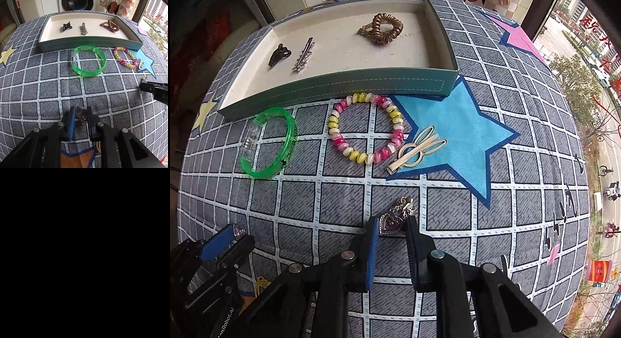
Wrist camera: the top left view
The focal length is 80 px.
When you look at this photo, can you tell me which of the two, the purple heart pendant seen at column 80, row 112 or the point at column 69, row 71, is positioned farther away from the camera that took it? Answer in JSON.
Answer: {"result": "point at column 69, row 71"}
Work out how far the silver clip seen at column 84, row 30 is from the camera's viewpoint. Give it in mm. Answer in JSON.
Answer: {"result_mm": 196}
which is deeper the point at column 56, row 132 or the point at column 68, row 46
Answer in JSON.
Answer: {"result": "point at column 68, row 46"}
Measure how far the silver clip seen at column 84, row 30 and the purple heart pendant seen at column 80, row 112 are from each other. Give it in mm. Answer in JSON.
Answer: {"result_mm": 218}
